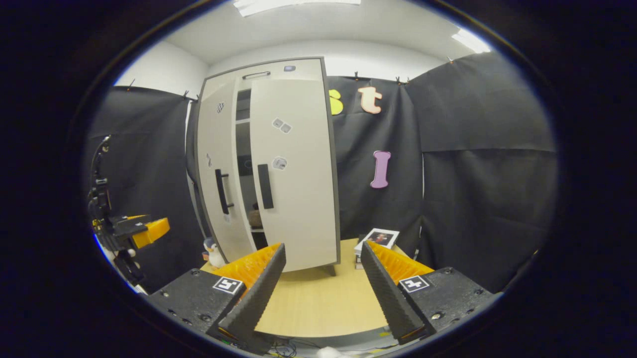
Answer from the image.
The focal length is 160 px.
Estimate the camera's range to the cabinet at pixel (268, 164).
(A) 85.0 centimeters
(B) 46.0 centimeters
(B) 46.0 centimeters
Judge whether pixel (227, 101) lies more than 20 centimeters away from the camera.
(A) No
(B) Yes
(B) Yes
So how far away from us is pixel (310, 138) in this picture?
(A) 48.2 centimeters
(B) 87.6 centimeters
(A) 48.2 centimeters
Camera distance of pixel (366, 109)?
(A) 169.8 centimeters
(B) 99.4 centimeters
(B) 99.4 centimeters
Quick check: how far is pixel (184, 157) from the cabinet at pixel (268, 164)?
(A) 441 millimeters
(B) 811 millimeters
(B) 811 millimeters
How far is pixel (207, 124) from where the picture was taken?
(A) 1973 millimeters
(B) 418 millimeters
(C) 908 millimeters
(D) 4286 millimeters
(B) 418 millimeters
